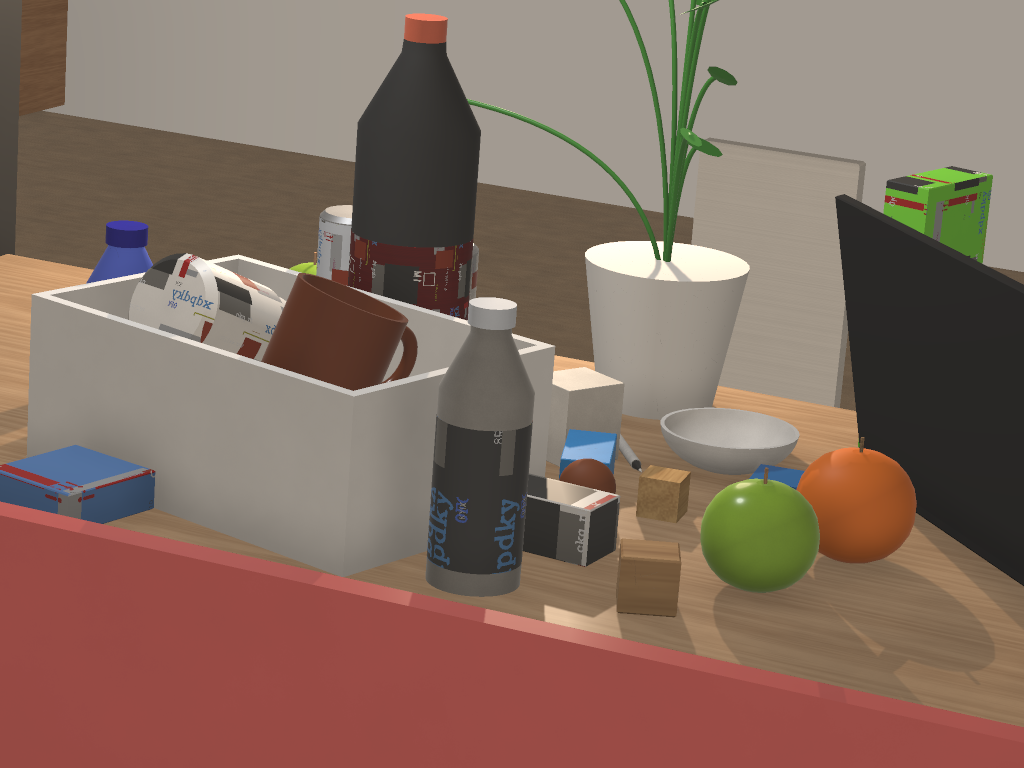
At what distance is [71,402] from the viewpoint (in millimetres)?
2064

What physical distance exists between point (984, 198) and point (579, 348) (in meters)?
3.524

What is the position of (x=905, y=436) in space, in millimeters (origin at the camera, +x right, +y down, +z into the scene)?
(276, 37, 2122)

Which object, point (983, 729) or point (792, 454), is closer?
point (983, 729)

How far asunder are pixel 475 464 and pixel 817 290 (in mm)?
3488

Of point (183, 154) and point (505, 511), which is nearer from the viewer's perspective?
point (505, 511)

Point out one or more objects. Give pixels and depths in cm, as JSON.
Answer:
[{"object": "box", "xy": [569, 521], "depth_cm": 197.5}, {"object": "mug", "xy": [339, 335], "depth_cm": 196.8}]

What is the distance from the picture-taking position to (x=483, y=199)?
6.978m

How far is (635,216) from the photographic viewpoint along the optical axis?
692.3cm

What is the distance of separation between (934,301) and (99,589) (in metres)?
0.643

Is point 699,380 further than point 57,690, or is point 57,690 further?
point 699,380

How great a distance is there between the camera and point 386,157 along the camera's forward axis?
2.122 metres

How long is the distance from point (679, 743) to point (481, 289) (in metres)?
4.638

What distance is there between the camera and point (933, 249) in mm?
2008

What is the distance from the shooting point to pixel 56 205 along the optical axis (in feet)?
21.680

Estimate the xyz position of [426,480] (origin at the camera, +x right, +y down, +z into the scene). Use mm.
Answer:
(-56, 63, 1967)

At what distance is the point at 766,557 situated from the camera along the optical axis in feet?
6.290

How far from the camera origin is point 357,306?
6.698 ft
